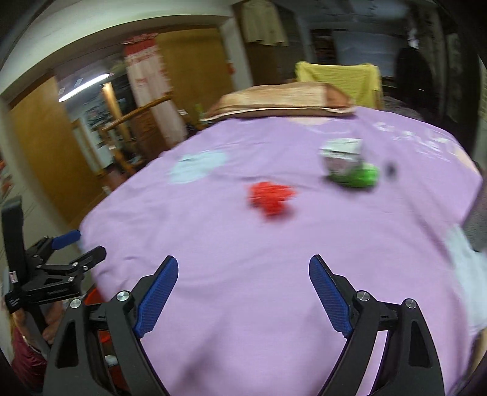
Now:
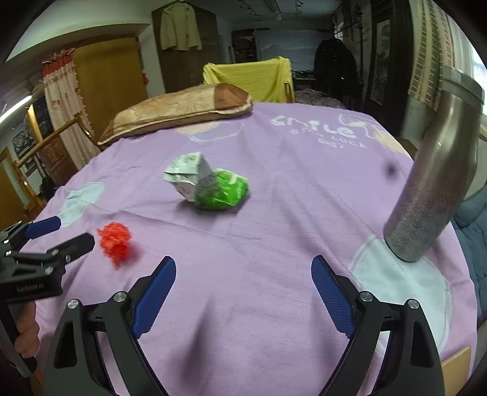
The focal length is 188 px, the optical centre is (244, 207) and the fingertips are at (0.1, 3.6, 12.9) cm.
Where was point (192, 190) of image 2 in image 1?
[345, 167]
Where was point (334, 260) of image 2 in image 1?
[437, 234]
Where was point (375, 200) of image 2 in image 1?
[456, 202]
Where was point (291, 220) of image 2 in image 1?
[409, 203]
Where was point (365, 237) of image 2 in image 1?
[451, 224]
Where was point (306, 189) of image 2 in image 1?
[415, 184]
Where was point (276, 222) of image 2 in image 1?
[398, 203]
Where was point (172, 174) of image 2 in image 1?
[333, 151]
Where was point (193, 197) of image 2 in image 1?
[344, 172]
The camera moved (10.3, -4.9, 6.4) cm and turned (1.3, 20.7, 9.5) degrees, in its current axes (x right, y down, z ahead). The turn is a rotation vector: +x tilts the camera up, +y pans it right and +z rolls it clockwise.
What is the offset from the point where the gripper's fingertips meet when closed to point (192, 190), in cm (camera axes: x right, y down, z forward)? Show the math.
Match in image 1: (345, 167)
Lens distortion: too large to triangulate
Estimated depth ~ 20.4 cm
Right of the camera ~ -5.9 cm
Down from the camera ~ -1.9 cm
Offset = (right, down, depth) - fingertips = (-5.9, -1.9, 20.4) - (0.1, 3.6, 12.9) = (-6.0, -5.5, 7.5) cm
If I closed now, would that point be between the fingertips? no
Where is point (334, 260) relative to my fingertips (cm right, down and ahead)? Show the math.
Match in image 1: (437, 234)
Lens distortion: too large to triangulate
Estimated depth ~ 16.0 cm
Right of the camera ~ 8.6 cm
Down from the camera ~ 5.1 cm
Offset = (right, down, depth) - fingertips = (8.6, 5.1, 16.0) - (0.1, 3.6, 12.9) = (8.5, 1.5, 3.1) cm
If I closed now, would that point be between the fingertips? no
